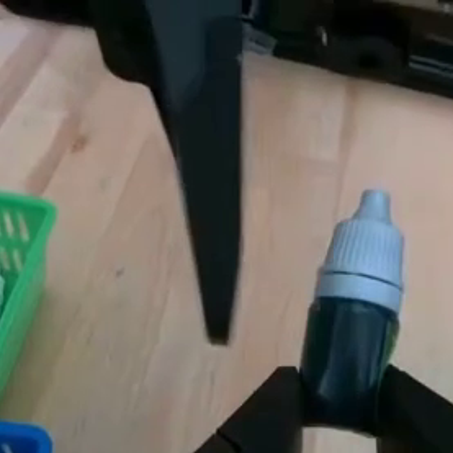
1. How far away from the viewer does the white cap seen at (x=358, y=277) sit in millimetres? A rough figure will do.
99 mm
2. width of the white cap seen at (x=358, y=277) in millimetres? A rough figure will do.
14 mm
